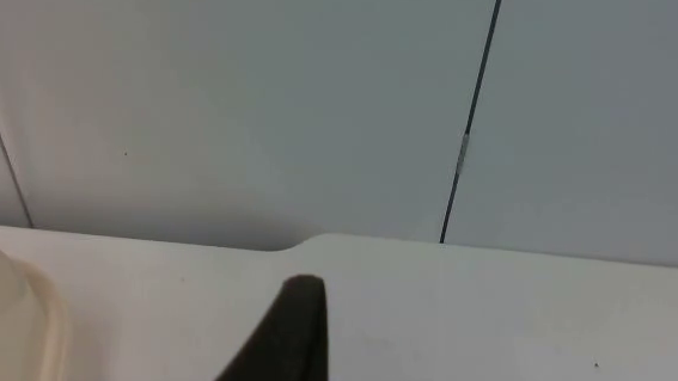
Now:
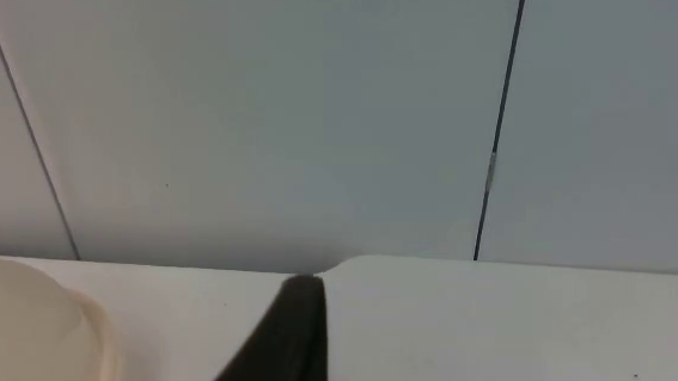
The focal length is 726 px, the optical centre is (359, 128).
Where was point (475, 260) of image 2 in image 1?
[442, 243]
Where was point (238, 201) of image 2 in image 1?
[200, 173]
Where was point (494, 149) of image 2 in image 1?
[467, 131]
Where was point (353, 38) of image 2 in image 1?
[327, 10]
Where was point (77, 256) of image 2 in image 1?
[29, 222]
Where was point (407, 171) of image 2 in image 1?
[376, 150]
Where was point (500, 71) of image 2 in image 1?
[477, 51]
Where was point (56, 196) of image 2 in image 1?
[8, 160]
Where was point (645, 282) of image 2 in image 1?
[609, 270]
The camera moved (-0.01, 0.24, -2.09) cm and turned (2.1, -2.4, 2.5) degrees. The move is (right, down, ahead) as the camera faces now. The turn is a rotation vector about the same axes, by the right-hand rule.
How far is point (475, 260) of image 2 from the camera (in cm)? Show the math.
Match in image 1: (442, 243)
Lens distortion: small
Corrected for the turn = (442, 243) rotated by (-2.1, 2.4, -2.5) degrees = (479, 267)
Parallax in y = 267 - 260 = 7 px, too small to triangulate
Estimated depth ≈ 73.3 cm
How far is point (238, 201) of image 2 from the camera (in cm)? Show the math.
Match in image 1: (200, 173)
Lens distortion: small
Corrected for the turn = (200, 173) rotated by (-2.1, 2.4, -2.5) degrees = (234, 206)
Parallax in y = 206 - 201 = 5 px, too small to triangulate
Estimated depth ≈ 68.8 cm
